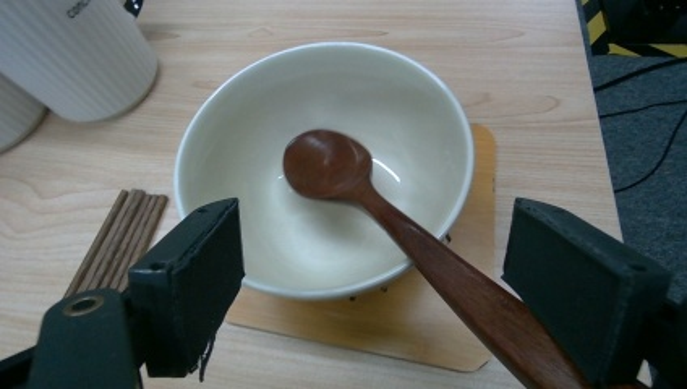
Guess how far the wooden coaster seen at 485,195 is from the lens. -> around 19.5cm
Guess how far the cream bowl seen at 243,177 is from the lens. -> around 18.2cm
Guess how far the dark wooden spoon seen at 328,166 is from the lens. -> around 17.3cm
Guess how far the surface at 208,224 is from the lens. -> around 8.1cm
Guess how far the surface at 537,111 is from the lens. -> around 22.0cm
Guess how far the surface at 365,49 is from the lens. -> around 16.6cm
